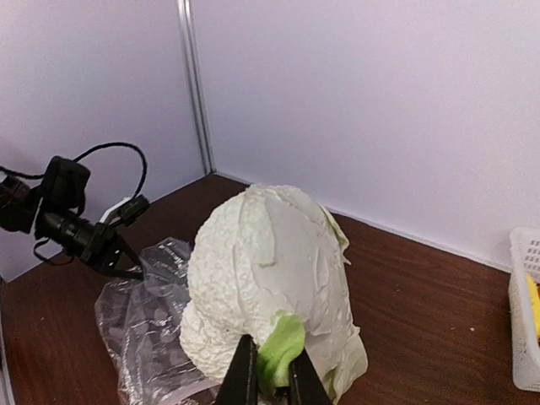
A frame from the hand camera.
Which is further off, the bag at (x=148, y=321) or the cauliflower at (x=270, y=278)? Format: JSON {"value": "bag"}
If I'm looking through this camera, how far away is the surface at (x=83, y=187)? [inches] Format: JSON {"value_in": 14.0}
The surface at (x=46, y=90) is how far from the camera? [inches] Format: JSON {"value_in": 19.1}
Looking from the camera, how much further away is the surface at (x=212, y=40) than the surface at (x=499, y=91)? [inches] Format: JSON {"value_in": 14.4}
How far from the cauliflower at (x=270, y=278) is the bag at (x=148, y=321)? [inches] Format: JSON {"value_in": 13.3}
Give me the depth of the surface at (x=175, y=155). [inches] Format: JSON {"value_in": 32.9}
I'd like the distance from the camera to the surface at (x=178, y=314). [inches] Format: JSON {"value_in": 13.8}
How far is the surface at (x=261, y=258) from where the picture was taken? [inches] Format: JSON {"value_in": 3.6}
